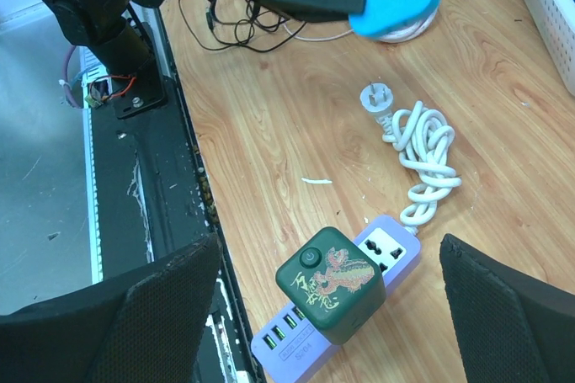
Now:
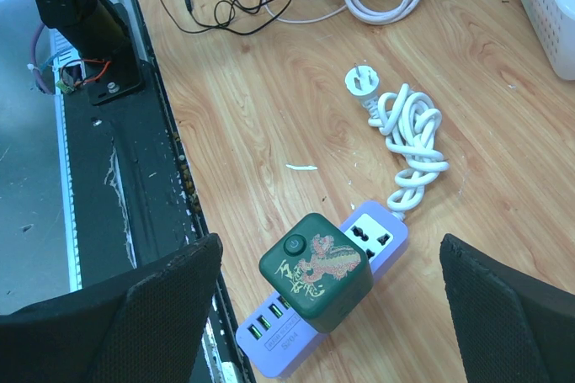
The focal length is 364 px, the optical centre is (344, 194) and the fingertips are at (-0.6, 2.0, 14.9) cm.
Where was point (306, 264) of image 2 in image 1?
[322, 277]
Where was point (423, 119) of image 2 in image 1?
[437, 135]
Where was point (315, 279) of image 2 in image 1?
[329, 291]
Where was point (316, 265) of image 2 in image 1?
[331, 278]
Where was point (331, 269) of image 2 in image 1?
[345, 282]
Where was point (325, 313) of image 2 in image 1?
[339, 325]
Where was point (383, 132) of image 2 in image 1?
[397, 148]
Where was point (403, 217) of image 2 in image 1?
[416, 232]
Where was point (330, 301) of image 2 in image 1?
[344, 313]
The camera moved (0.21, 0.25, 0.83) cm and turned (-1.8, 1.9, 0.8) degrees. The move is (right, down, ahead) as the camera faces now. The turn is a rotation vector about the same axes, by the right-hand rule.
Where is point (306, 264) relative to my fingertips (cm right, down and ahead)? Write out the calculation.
Same point in image 1: (322, 277)
Lens distortion: small
With the camera's turn undone = (322, 277) rotated by (1.8, -1.9, -0.8) degrees = (311, 266)
Parallax in x = 311 − 306 = 5 px, too small to triangulate
Estimated depth ≈ 23.2 cm
Right of the camera = (x − centre x) × depth / focal length = (306 − 344) × 23.2 / 364 = -2.4 cm
Down from the camera = (y − centre y) × depth / focal length = (264 − 194) × 23.2 / 364 = 4.5 cm
From the fingertips = (right, down, depth) − fingertips = (-2.4, 4.5, 23.2) − (-0.6, 2.0, 14.9) = (-1.8, 2.5, 8.3) cm
Would closing now pinch that exact spot? no
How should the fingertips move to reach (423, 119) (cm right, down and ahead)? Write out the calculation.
Same point in image 1: (437, 135)
Lens distortion: small
With the camera's turn undone = (437, 135) rotated by (1.8, -1.9, -0.8) degrees = (424, 123)
Parallax in y = 123 − 119 = 4 px, too small to triangulate
Estimated depth ≈ 33.1 cm
Right of the camera = (x − centre x) × depth / focal length = (423 − 344) × 33.1 / 364 = 7.2 cm
Down from the camera = (y − centre y) × depth / focal length = (119 − 194) × 33.1 / 364 = -6.8 cm
From the fingertips = (right, down, depth) − fingertips = (7.2, -6.8, 33.1) − (-0.6, 2.0, 14.9) = (7.8, -8.8, 18.2) cm
Would closing now pinch that exact spot? no
